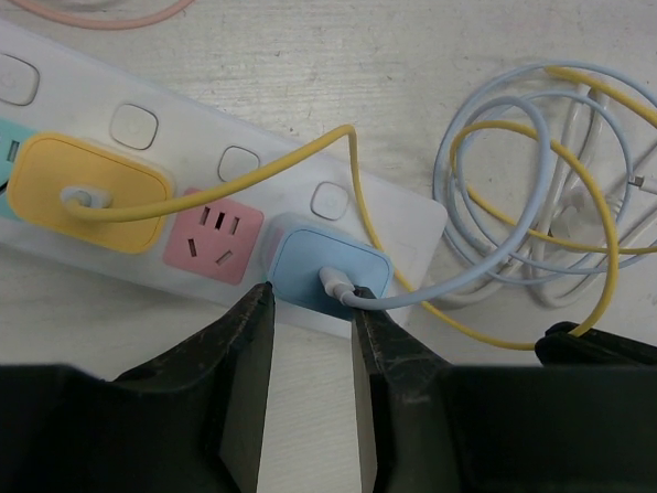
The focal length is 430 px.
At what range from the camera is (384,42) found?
213mm

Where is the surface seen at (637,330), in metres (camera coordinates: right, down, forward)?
(0.219, 0.059, 0.303)

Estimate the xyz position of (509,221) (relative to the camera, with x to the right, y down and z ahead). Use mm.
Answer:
(106, -15, 251)

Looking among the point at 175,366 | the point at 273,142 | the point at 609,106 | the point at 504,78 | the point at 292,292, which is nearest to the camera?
the point at 175,366

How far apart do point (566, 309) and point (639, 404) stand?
28.3cm

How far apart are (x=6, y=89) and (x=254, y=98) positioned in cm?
9.5

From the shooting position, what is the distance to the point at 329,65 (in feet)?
0.683

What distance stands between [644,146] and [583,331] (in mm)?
181

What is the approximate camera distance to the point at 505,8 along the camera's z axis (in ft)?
0.747

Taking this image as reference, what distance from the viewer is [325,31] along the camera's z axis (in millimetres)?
205

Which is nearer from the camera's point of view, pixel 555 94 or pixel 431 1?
pixel 431 1

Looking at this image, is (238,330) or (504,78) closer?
(238,330)

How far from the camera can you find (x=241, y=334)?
0.098 m

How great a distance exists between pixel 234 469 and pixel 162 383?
3.1 centimetres

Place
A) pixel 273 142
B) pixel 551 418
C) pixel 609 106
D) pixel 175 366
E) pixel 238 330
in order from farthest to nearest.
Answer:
1. pixel 609 106
2. pixel 273 142
3. pixel 238 330
4. pixel 175 366
5. pixel 551 418

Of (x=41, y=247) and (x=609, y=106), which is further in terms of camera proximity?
(x=609, y=106)

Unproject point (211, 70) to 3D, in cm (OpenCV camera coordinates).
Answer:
(-5.3, -7.9, 19.4)

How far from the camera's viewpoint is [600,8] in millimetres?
243

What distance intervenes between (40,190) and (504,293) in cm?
24.2

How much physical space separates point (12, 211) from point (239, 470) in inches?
5.21

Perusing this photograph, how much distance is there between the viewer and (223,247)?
17.9 centimetres

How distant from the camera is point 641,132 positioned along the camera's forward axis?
269mm

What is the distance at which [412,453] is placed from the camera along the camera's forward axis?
0.055m
